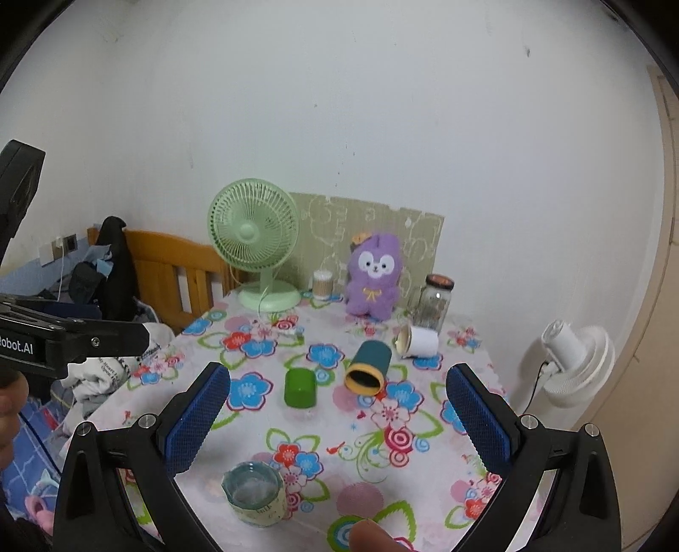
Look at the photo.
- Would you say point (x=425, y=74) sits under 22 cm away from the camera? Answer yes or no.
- No.
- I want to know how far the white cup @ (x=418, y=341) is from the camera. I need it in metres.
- 0.502 m.
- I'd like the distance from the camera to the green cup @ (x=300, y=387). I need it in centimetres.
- 36.5 cm.
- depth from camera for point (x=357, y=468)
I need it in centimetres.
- 29.0 cm.
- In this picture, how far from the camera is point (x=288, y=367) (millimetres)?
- 469 mm.
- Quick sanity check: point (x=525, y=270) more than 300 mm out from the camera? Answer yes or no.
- Yes.
